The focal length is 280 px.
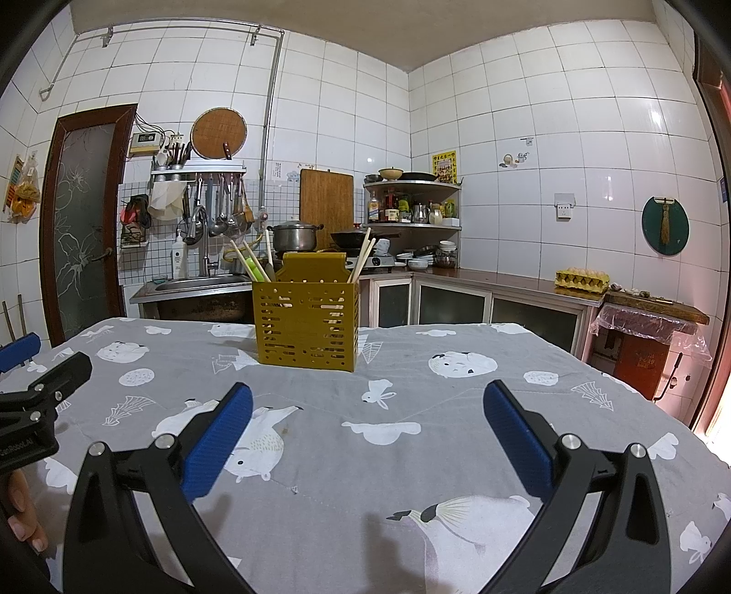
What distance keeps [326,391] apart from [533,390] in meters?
0.280

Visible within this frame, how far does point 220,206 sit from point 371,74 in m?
1.768

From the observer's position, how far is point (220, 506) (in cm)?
14.8

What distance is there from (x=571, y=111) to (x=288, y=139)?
6.345 feet

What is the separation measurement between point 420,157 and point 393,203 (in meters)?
0.631

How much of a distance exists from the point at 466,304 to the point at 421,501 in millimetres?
1383

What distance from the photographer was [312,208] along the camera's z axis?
1848mm

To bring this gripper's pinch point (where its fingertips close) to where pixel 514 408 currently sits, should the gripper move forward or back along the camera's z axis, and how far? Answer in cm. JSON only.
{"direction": "back", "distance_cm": 4.9}

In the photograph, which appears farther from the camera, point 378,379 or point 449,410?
point 378,379

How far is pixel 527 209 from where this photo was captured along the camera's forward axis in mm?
1589

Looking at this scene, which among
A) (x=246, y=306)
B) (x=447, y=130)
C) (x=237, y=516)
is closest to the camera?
(x=237, y=516)

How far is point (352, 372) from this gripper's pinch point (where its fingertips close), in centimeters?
28.1

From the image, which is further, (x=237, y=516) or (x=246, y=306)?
(x=246, y=306)

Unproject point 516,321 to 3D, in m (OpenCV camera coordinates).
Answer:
(0.731, 0.104, 1.243)

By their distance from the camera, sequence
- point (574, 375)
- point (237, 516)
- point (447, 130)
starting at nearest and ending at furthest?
point (237, 516) < point (574, 375) < point (447, 130)

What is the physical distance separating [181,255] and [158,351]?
47.58 inches

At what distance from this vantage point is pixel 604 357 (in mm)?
1166

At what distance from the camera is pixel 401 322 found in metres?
1.756

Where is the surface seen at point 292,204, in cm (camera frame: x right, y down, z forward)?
(-49.9, -64.2, 178.0)

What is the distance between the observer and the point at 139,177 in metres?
1.125

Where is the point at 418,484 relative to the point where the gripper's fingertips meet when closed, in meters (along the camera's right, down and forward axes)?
(0.041, 0.112, 0.061)

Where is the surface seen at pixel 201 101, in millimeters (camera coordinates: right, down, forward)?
(-1056, -1268, 1227)

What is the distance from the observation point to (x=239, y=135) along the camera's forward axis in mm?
1435

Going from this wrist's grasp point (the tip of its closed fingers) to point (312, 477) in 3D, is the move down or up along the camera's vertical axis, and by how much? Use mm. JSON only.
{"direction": "down", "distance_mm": 110}

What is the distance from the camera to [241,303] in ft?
4.045

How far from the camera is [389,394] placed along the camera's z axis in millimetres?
338
